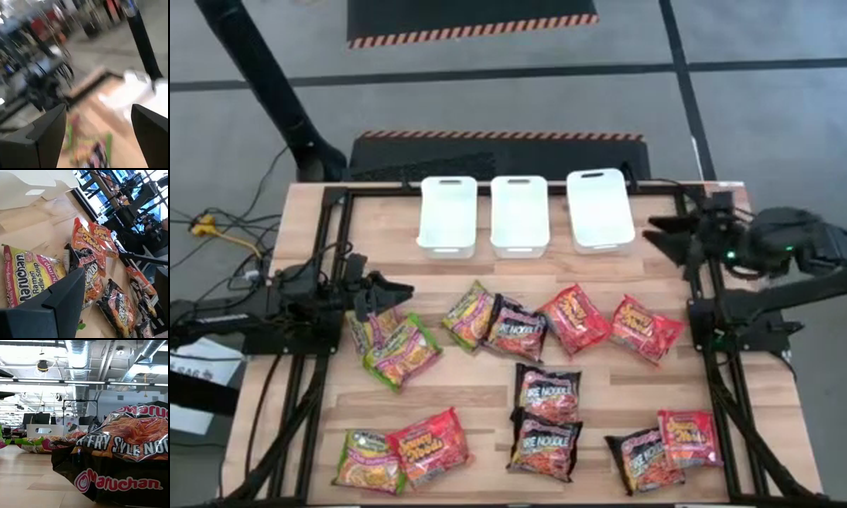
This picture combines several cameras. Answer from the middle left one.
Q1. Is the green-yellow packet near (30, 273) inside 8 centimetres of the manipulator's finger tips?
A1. no

